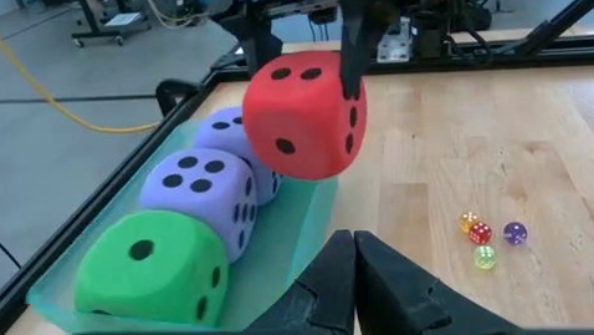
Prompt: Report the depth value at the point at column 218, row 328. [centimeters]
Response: Close to 30.7 cm.

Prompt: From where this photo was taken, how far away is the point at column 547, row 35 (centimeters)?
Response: Depth: 56.2 cm.

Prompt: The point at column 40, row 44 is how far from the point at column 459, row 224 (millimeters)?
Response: Around 5233 mm.

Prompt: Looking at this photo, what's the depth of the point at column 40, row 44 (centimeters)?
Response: Roughly 446.7 cm from the viewpoint.

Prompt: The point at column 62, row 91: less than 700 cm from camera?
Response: yes

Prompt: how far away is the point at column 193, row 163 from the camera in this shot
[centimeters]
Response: Looks like 35.1 cm.

